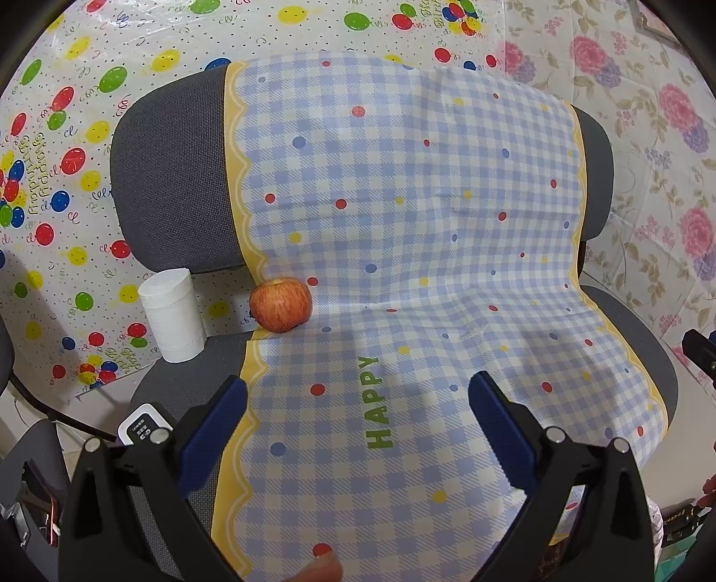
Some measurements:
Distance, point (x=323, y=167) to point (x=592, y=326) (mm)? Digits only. 473
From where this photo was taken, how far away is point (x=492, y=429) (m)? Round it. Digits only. 0.08
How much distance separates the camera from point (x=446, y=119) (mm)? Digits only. 292
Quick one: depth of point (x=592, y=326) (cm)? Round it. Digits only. 33
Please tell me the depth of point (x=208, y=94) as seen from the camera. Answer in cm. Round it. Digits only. 23
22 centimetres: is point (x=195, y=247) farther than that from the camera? Yes.
